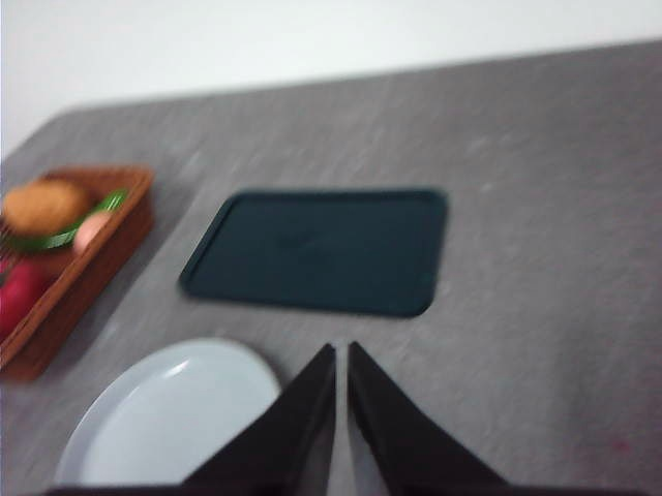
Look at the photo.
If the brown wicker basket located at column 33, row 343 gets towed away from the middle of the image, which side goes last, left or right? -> right
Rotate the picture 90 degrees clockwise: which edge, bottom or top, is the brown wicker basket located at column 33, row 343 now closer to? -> top
